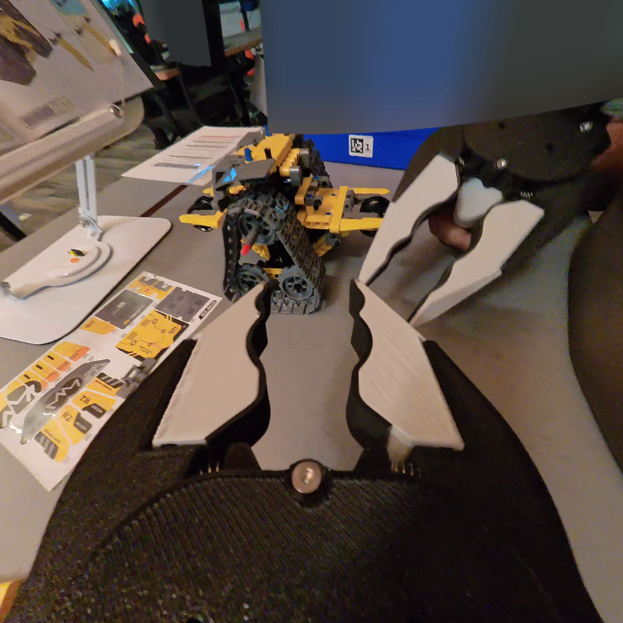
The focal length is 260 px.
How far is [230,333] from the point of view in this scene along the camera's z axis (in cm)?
9.6

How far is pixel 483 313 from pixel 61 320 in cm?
42.6

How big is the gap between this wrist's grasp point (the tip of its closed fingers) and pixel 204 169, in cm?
48.7

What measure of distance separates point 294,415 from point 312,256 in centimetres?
13.4

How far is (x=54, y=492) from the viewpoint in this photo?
0.18 meters

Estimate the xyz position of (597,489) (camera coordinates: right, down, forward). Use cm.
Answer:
(16.5, 10.2, 15.0)

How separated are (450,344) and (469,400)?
164mm

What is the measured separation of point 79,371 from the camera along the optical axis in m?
0.24

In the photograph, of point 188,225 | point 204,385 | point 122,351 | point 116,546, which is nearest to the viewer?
point 116,546

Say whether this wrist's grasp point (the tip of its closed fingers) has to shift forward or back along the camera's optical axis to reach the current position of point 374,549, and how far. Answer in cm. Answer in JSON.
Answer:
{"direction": "back", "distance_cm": 11.0}

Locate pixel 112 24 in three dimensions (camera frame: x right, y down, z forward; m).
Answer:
(-0.225, -0.324, 0.296)

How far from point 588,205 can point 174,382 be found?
1.392 feet

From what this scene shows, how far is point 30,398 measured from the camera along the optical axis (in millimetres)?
229

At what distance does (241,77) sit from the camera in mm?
2498

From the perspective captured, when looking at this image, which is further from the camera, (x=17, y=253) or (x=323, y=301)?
(x=17, y=253)

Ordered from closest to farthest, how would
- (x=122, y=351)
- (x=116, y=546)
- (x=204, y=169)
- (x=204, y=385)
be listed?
(x=116, y=546) → (x=204, y=385) → (x=122, y=351) → (x=204, y=169)

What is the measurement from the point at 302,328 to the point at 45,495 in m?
0.22

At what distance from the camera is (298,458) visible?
0.582 ft

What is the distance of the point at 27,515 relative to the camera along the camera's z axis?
0.569 ft

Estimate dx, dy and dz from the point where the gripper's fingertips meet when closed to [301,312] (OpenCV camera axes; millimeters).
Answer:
(-9, 16, 101)

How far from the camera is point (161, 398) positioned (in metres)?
0.07

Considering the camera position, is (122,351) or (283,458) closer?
(283,458)

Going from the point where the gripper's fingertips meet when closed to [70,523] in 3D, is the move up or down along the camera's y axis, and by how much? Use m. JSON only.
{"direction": "down", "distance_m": 0.054}

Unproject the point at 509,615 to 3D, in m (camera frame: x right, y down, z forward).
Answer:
(0.028, 0.043, 0.037)

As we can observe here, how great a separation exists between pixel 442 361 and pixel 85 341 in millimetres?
324

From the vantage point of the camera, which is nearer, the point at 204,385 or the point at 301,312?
the point at 204,385

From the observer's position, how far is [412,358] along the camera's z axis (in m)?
0.09
